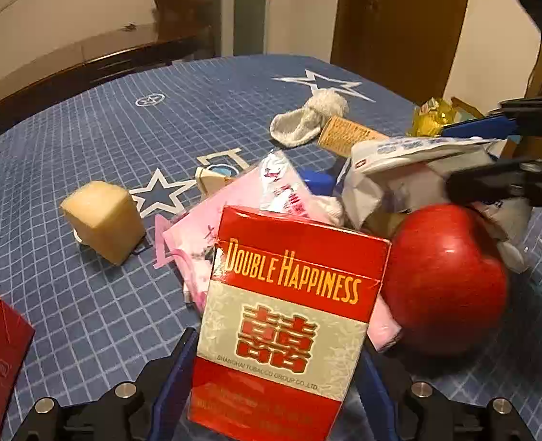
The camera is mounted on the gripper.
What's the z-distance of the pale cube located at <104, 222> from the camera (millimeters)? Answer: Approximately 146 millimeters
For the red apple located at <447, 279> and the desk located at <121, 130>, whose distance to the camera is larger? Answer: The desk
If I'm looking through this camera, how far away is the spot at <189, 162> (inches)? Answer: Approximately 9.7 inches
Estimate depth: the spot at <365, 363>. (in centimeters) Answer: Approximately 8.5 centimeters
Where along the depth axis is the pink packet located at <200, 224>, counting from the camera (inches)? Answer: Approximately 6.3 inches
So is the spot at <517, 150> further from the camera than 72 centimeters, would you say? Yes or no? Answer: Yes
